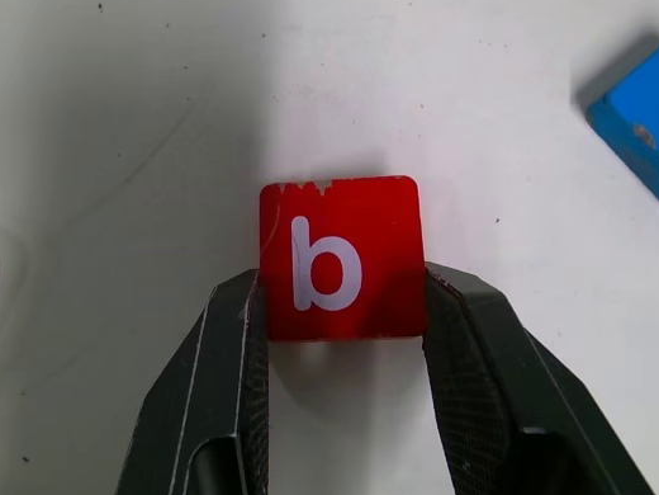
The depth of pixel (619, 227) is thirteen centimetres.
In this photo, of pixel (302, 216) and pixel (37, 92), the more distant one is pixel (37, 92).
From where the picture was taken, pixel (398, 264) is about ten centimetres away.
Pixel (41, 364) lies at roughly eleven centimetres from the camera.
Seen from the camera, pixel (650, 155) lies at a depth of twelve centimetres.
